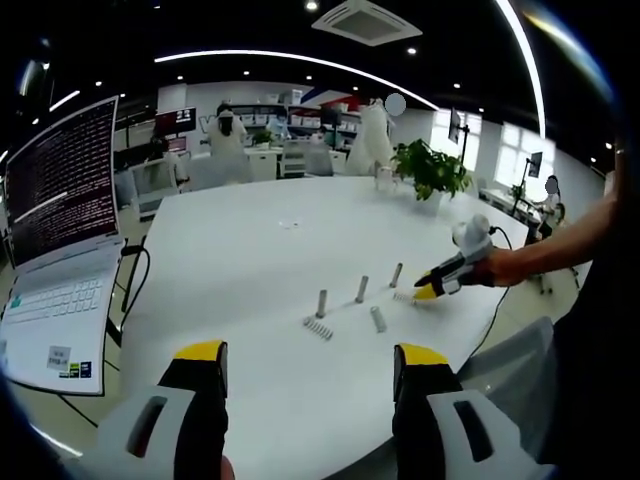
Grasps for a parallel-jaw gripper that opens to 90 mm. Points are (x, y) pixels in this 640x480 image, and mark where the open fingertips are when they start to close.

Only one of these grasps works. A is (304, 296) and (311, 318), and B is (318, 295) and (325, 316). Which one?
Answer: B

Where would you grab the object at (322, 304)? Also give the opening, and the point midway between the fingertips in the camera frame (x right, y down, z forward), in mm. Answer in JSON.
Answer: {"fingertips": [[307, 305], [336, 304]], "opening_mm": 50, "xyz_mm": [12, 92, 344]}

